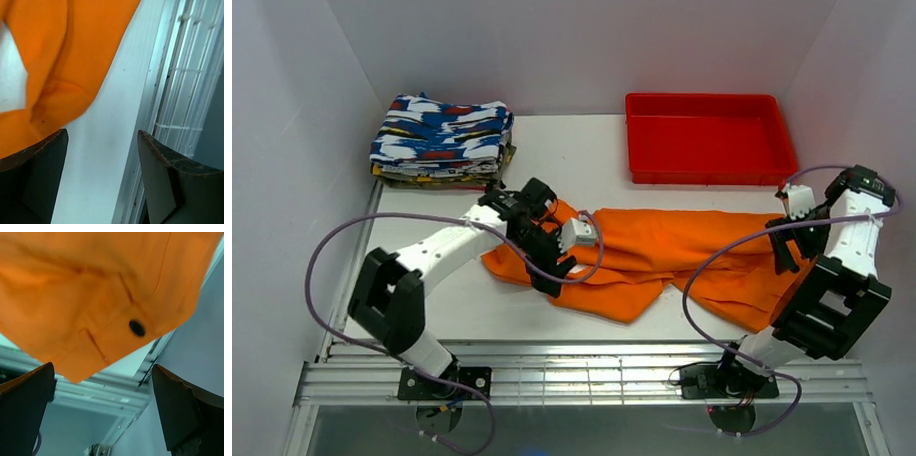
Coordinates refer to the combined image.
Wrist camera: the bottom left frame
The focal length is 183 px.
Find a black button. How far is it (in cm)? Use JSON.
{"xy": [136, 327], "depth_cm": 20.3}
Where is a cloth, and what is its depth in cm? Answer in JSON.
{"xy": [77, 288], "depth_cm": 20.4}
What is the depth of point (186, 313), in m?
0.189
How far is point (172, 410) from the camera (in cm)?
10.1
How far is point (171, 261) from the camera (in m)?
0.168
